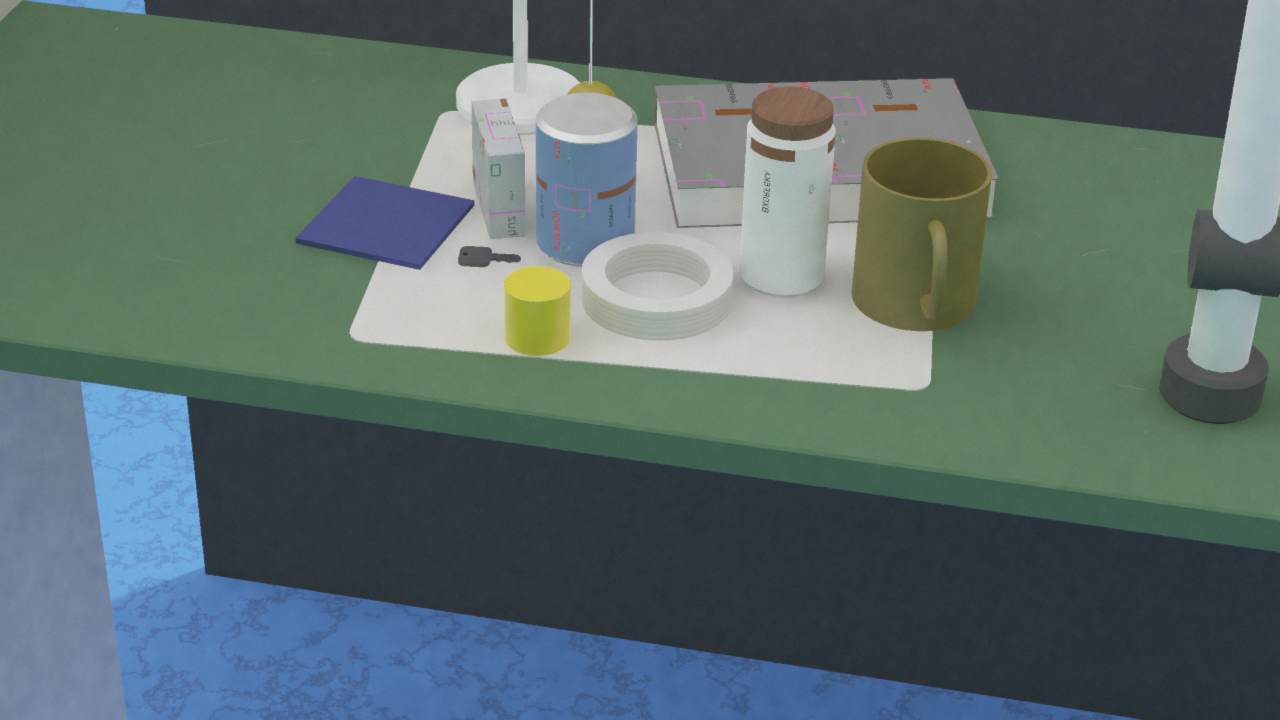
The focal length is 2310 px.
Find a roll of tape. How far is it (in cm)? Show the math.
Position in the image: (657, 312)
Endpoints: (582, 286), (732, 286)
Size in the image = 732 − 582 = 150 px
Actual size ≈ 10.7 cm
Depth = focal length × actual size / size in the image = 2310 × 10.7 / 150 = 164.8 cm
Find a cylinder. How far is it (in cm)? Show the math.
Position in the image: (537, 310)
Endpoints: (537, 266), (537, 355)
Size in the image = 355 − 266 = 89 px
Actual size ≈ 6.3 cm
Depth = focal length × actual size / size in the image = 2310 × 6.3 / 89 = 163.5 cm
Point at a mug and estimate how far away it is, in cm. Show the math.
Position in the image: (920, 237)
Endpoints: (913, 330), (929, 138)
Size in the image = √((929 − 913)² + (330 − 138)²) = 193 px
Actual size ≈ 14.1 cm
Depth = focal length × actual size / size in the image = 2310 × 14.1 / 193 = 168.8 cm
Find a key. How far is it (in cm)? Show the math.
Position in the image: (483, 256)
Endpoints: (458, 256), (520, 256)
Size in the image = 520 − 458 = 62 px
Actual size ≈ 4.6 cm
Depth = focal length × actual size / size in the image = 2310 × 4.6 / 62 = 171.4 cm
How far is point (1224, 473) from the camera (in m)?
1.517
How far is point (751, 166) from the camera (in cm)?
163.3
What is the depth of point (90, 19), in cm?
203.9
